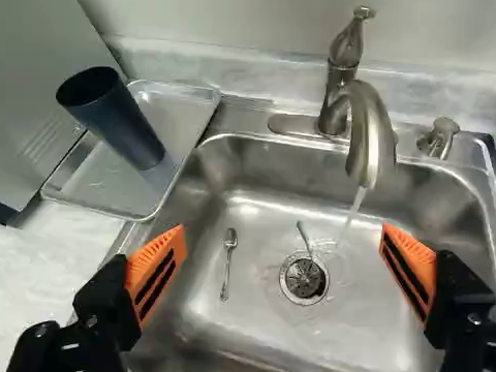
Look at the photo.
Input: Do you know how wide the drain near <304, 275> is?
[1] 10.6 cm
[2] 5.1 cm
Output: 1
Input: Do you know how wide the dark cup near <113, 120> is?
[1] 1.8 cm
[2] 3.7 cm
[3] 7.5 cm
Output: 3
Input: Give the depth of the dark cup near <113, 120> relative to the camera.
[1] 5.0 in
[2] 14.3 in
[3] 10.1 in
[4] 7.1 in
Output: 2
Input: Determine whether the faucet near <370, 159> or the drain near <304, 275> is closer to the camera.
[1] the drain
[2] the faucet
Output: 2
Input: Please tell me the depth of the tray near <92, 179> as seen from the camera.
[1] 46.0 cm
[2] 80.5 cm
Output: 1
